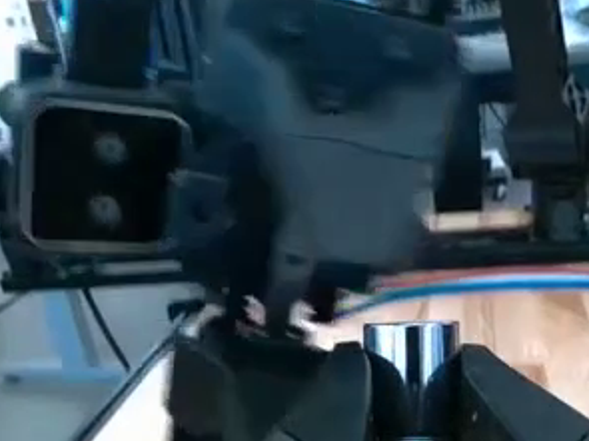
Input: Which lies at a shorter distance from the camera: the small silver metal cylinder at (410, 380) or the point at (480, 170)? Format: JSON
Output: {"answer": "small silver metal cylinder at (410, 380)"}
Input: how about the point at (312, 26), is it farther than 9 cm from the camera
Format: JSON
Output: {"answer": true}
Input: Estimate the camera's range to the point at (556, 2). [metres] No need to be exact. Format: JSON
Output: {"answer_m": 0.51}
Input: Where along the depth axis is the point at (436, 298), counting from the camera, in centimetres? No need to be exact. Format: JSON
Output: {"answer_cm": 60}
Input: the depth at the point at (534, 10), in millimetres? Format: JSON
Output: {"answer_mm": 514}
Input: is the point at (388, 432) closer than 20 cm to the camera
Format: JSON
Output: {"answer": true}
